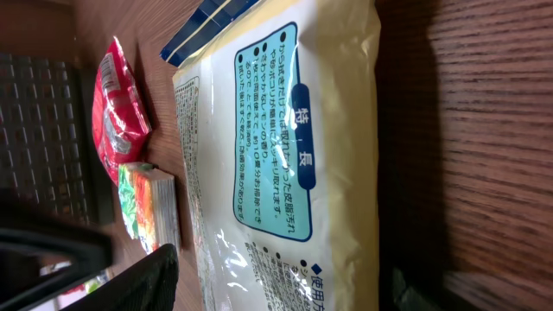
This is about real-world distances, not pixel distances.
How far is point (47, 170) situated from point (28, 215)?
43.8cm

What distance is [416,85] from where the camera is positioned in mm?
79

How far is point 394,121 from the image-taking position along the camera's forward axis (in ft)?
0.280

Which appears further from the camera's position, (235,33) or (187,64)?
(187,64)

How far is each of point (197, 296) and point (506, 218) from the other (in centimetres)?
24.4

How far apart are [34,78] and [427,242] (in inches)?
23.15

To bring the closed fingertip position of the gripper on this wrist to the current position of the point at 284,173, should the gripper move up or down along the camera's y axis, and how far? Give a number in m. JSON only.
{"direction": "up", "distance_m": 0.030}

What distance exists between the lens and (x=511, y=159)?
64 millimetres

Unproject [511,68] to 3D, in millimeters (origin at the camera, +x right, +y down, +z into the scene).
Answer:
(54, -19, 62)

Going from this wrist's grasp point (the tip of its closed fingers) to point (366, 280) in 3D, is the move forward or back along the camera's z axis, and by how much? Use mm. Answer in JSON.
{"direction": "back", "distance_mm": 26}

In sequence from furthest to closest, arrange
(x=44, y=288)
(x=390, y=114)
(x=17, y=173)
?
(x=17, y=173), (x=44, y=288), (x=390, y=114)

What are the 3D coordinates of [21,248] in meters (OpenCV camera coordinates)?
(-0.112, 0.041, 0.123)

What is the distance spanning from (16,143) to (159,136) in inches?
14.05

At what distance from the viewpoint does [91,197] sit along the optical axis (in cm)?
53.5

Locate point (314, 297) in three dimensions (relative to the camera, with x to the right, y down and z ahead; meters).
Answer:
(0.010, 0.037, 0.072)

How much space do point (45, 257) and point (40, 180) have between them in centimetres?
46.0

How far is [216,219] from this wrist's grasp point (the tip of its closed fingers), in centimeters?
2.9

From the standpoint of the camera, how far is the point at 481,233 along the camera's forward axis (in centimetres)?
7.1

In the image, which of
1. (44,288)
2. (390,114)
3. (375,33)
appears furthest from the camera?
(44,288)

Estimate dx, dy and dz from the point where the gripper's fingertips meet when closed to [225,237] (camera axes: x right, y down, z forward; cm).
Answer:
(-1.8, -0.4, 1.1)

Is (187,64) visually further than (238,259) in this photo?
Yes

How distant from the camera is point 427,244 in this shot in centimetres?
8.2

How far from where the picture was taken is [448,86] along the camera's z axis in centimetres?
7.3

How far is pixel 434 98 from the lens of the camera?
0.248 ft

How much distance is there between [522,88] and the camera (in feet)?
0.202

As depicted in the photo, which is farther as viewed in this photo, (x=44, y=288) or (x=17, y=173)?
(x=17, y=173)

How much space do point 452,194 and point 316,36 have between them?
0.181ft
